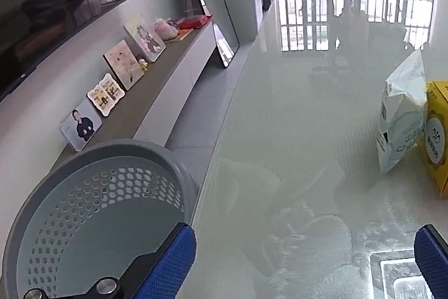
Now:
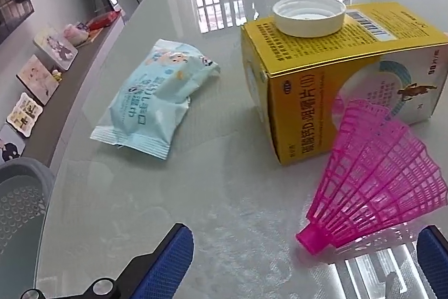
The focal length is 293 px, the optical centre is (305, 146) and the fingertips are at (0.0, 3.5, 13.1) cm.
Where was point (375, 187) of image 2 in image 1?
out of view
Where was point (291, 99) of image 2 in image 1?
out of view
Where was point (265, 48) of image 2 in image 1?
out of view
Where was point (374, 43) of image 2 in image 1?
out of view
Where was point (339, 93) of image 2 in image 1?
out of view
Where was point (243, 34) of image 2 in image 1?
[433, 90]
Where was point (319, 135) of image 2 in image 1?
out of view
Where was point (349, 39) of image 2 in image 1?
out of view
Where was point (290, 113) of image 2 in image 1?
out of view
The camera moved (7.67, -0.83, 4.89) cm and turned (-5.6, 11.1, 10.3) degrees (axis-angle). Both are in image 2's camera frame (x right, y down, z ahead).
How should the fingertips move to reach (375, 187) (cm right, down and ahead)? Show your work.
Match in image 1: out of view, so can't triangulate
Estimated depth ≈ 12.6 cm
Right of the camera = (x − centre x) × depth / focal length = (375 − 305) × 12.6 / 293 = 3.0 cm
Down from the camera = (y − centre y) × depth / focal length = (187 − 146) × 12.6 / 293 = 1.8 cm
From the fingertips = (right, down, depth) − fingertips = (3.0, 1.8, 12.6) − (0.0, 3.5, 13.1) = (3.0, -1.7, -0.5) cm
Is that point where the fingertips would close? maybe
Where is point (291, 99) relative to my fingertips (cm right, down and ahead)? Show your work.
Match in image 1: out of view, so can't triangulate
Estimated depth ≈ 14.2 cm
Right of the camera = (x − centre x) × depth / focal length = (291 − 305) × 14.2 / 293 = -0.7 cm
Down from the camera = (y − centre y) × depth / focal length = (99 − 146) × 14.2 / 293 = -2.3 cm
From the fingertips = (right, down, depth) − fingertips = (-0.7, -2.3, 14.2) − (0.0, 3.5, 13.1) = (-0.7, -5.8, 1.1) cm
Is that point where the fingertips would close? no
